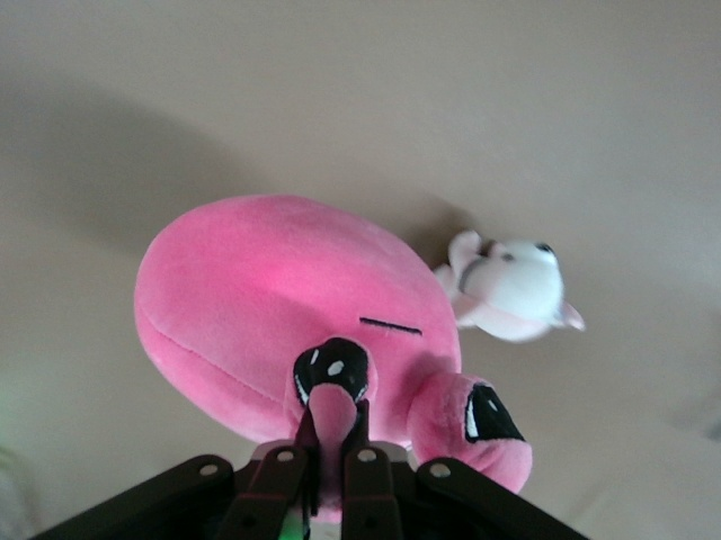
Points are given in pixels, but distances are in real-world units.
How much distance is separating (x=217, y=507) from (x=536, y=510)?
0.247ft

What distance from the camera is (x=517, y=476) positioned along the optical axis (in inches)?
6.98

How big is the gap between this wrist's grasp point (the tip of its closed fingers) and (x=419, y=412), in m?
0.046

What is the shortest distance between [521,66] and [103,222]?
0.506 m

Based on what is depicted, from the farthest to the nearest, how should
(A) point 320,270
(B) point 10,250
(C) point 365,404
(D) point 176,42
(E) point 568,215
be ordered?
(E) point 568,215
(B) point 10,250
(D) point 176,42
(A) point 320,270
(C) point 365,404

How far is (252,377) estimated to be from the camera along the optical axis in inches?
7.62

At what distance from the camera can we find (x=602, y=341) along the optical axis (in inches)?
27.86

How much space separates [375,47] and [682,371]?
0.762 m

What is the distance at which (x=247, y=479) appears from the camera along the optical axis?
0.377 feet

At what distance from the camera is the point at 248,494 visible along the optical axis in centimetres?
9.7

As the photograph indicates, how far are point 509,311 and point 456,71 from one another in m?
0.272

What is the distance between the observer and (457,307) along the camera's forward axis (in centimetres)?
46.7

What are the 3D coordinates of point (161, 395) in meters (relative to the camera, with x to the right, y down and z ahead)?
(-0.278, 0.166, 0.596)

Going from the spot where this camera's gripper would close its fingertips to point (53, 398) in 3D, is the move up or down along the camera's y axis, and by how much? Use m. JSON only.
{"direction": "down", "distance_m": 0.101}

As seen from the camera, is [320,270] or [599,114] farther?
[599,114]

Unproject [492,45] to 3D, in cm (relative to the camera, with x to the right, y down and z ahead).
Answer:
(14.3, -25.5, 48.1)

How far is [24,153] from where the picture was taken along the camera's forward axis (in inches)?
17.47

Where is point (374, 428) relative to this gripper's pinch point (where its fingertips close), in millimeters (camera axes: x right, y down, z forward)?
(15, 8, 36)

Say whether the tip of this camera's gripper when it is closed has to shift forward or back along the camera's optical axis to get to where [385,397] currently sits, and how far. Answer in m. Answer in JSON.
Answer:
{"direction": "forward", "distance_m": 0.036}

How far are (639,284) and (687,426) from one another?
1.280ft

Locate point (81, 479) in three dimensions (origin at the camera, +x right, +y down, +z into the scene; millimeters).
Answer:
(-413, 300, 633)

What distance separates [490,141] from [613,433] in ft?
2.052

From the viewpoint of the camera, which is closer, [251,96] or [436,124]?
[251,96]

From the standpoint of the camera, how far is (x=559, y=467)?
826 millimetres

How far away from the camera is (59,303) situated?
517mm

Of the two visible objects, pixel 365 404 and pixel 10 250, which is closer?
pixel 365 404

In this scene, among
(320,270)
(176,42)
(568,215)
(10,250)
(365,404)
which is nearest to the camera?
(365,404)
